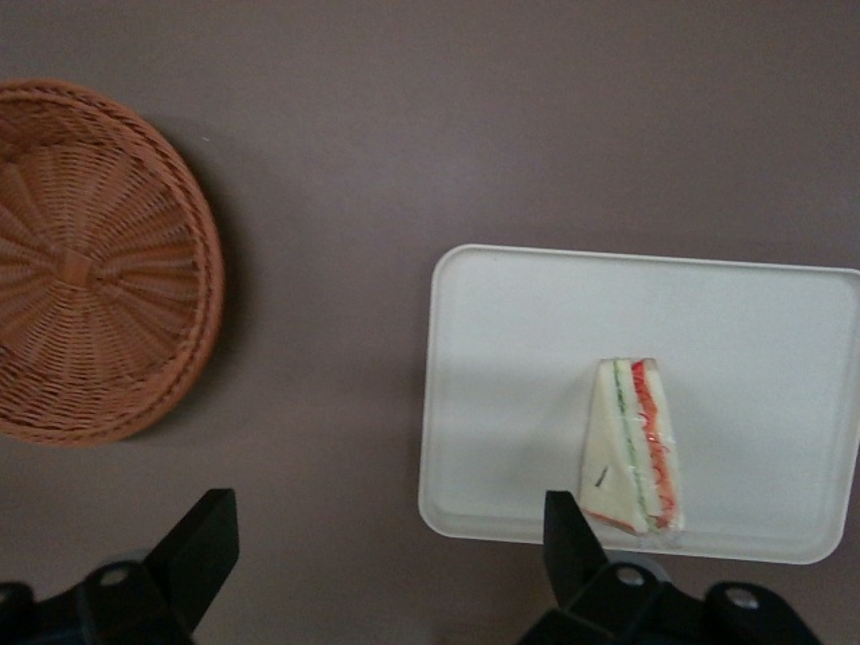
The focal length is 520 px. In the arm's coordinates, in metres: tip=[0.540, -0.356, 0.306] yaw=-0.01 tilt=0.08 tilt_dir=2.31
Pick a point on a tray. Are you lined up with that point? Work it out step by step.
Tray: pixel (754, 346)
Where the gripper would land: (437, 352)
Gap right in the image ~ 0.274 m
Gap up in the image ~ 0.005 m
Image right, in the arm's axes = (cos(yaw), sin(yaw)) = (cos(-0.01), sin(-0.01)) = (1.000, -0.010)
Image up, in the arm's axes = (-sin(yaw), cos(yaw)) = (0.010, 1.000)
Move = gap right * image right + gap up * image up = 0.274 * (1.000, -0.010) + 0.005 * (0.010, 1.000) = (0.274, 0.002) m
Target = tip + move = (0.540, -0.356) + (0.274, 0.002) = (0.814, -0.354) m
Length of the move = sqrt(0.274**2 + 0.002**2) = 0.274 m
Lined up (within 0.02 m)? 0.274 >= 0.02, so no
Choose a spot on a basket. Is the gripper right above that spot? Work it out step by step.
Basket: pixel (112, 268)
Where the gripper would land: (437, 352)
Gap right in the image ~ -0.283 m
Gap up in the image ~ 0.077 m
Image right, in the arm's axes = (cos(yaw), sin(yaw)) = (cos(-0.01), sin(-0.01)) = (1.000, -0.010)
Image up, in the arm's axes = (-sin(yaw), cos(yaw)) = (0.010, 1.000)
Move = gap right * image right + gap up * image up = -0.283 * (1.000, -0.010) + 0.077 * (0.010, 1.000) = (-0.282, 0.080) m
Target = tip + move = (0.540, -0.356) + (-0.282, 0.080) = (0.258, -0.276) m
Length of the move = sqrt((-0.282)**2 + 0.080**2) = 0.293 m
Lined up (within 0.02 m)? 0.293 >= 0.02, so no
